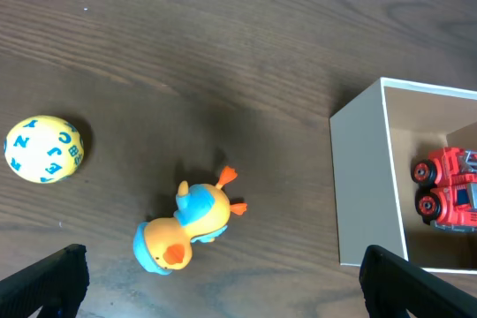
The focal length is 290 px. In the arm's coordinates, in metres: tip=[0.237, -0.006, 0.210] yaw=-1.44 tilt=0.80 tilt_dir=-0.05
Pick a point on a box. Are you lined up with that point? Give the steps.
Box: pixel (407, 118)
Going straight down, the gripper lands at: (184, 257)
Offset right in the picture ≈ 0.278 m
Offset up in the picture ≈ 0.170 m
Picture right, in the arm's axes = (cos(yaw), sin(yaw)) = (cos(-1.44), sin(-1.44)) = (0.130, -0.991)
Picture up, in the arm's axes = (-sin(yaw), cos(yaw)) = (0.991, 0.130)
Move = offset right × picture right + offset up × picture up = 0.278 × (0.130, -0.991) + 0.170 × (0.991, 0.130) = (0.205, -0.253) m
Target = tip + move = (0.237, -0.006) + (0.205, -0.253) = (0.442, -0.259) m
Distance to move = √(0.205² + (-0.253)²) = 0.326 m
Lined up (within 0.02 m)? 0.326 ≥ 0.02, so no
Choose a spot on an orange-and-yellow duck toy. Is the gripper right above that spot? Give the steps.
Orange-and-yellow duck toy: pixel (166, 235)
Going straight down, the gripper lands at: (184, 257)
Offset right in the picture ≈ -0.017 m
Offset up in the picture ≈ 0.018 m
Picture right, in the arm's axes = (cos(yaw), sin(yaw)) = (cos(-1.44), sin(-1.44)) = (0.130, -0.991)
Picture up, in the arm's axes = (-sin(yaw), cos(yaw)) = (0.991, 0.130)
Move = offset right × picture right + offset up × picture up = -0.017 × (0.130, -0.991) + 0.018 × (0.991, 0.130) = (0.016, 0.019) m
Target = tip + move = (0.237, -0.006) + (0.016, 0.019) = (0.253, 0.013) m
Distance to move = √(0.016² + 0.019²) = 0.025 m
Lined up (within 0.02 m)? 0.025 ≥ 0.02, so no
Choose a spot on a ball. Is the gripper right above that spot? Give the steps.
Ball: pixel (44, 153)
Going straight down, the gripper lands at: (184, 257)
Offset right in the picture ≈ -0.128 m
Offset up in the picture ≈ 0.085 m
Picture right, in the arm's axes = (cos(yaw), sin(yaw)) = (cos(-1.44), sin(-1.44)) = (0.130, -0.991)
Picture up, in the arm's axes = (-sin(yaw), cos(yaw)) = (0.991, 0.130)
Move = offset right × picture right + offset up × picture up = -0.128 × (0.130, -0.991) + 0.085 × (0.991, 0.130) = (0.068, 0.138) m
Target = tip + move = (0.237, -0.006) + (0.068, 0.138) = (0.305, 0.132) m
Distance to move = √(0.068² + 0.138²) = 0.154 m
Lined up (within 0.02 m)? 0.154 ≥ 0.02, so no
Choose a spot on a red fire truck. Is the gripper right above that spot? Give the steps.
Red fire truck: pixel (454, 204)
Going straight down, the gripper lands at: (184, 257)
Offset right in the picture ≈ 0.304 m
Offset up in the picture ≈ 0.059 m
Picture right, in the arm's axes = (cos(yaw), sin(yaw)) = (cos(-1.44), sin(-1.44)) = (0.130, -0.991)
Picture up, in the arm's axes = (-sin(yaw), cos(yaw)) = (0.991, 0.130)
Move = offset right × picture right + offset up × picture up = 0.304 × (0.130, -0.991) + 0.059 × (0.991, 0.130) = (0.098, -0.294) m
Target = tip + move = (0.237, -0.006) + (0.098, -0.294) = (0.335, -0.300) m
Distance to move = √(0.098² + (-0.294)²) = 0.310 m
Lined up (within 0.02 m)? 0.310 ≥ 0.02, so no
